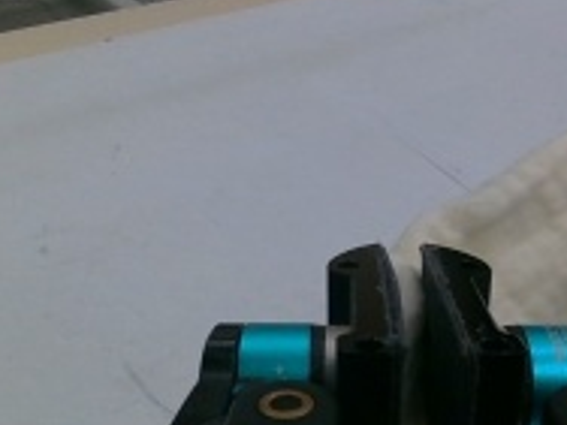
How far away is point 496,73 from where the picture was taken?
13.17 inches

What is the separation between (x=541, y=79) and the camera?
33.1 cm

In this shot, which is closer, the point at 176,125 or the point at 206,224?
the point at 206,224

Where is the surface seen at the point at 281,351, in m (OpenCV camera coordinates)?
(0.000, 0.018, 0.085)

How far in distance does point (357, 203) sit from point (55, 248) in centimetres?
10.8

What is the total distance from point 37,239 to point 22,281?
0.020 m

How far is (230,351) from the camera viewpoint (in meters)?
0.086

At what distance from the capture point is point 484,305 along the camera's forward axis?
85 mm

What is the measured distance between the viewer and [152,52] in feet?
1.107

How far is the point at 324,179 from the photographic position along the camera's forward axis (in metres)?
0.259

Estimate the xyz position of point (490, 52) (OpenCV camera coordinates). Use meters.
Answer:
(0.112, -0.086, 0.353)

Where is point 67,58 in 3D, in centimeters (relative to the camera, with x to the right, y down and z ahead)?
(-10.2, -7.3, 33.1)

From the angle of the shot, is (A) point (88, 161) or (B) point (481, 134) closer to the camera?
(A) point (88, 161)

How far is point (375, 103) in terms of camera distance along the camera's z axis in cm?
30.6

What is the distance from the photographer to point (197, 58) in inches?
13.13

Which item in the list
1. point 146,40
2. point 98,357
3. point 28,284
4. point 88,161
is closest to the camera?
point 98,357

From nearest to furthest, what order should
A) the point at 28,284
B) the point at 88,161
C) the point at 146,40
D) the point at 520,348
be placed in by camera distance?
the point at 520,348 < the point at 28,284 < the point at 88,161 < the point at 146,40

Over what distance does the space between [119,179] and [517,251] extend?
0.563ft

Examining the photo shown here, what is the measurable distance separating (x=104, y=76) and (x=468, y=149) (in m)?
0.170

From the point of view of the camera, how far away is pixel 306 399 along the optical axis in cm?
7.1

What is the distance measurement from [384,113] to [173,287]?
0.138m

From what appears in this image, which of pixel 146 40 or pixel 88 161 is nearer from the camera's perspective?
pixel 88 161

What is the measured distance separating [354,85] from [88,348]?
18.4cm
